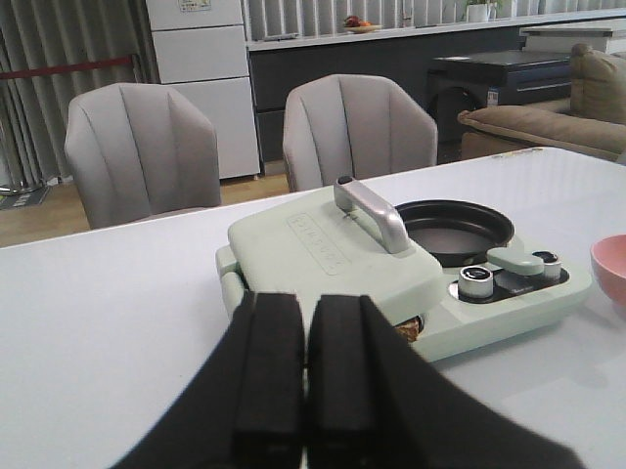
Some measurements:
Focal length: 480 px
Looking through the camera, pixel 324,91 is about 1.48 m away.
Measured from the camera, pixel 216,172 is 1.74 m away.
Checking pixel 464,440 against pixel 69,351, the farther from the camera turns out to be pixel 69,351.
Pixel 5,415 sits 0.46 m from the camera.
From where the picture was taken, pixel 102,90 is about 1.66 m away.
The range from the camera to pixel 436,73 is 2.48 m.
